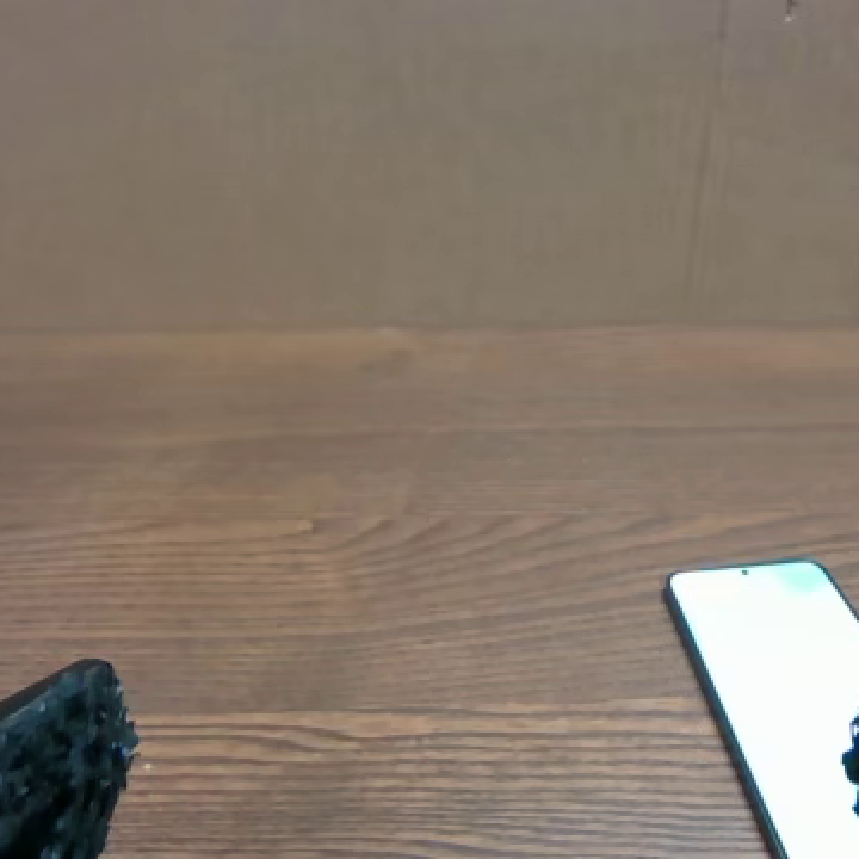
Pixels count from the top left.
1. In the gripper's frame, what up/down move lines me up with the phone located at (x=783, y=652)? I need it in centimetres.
15.0 centimeters down.
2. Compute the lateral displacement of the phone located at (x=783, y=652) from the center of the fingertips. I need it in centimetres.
11.4 centimeters to the right.
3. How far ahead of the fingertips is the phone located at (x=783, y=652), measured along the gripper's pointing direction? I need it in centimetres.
17.5 centimeters.
